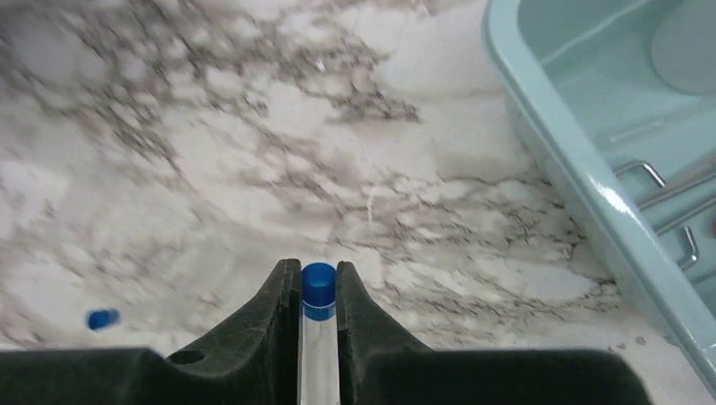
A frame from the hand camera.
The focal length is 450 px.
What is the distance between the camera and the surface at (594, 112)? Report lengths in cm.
31.0
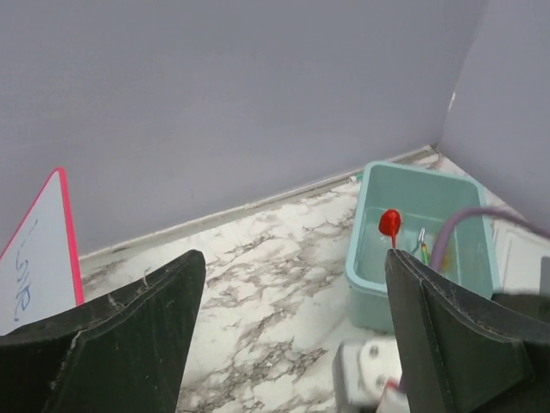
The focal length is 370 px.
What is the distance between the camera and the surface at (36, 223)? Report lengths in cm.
51.7
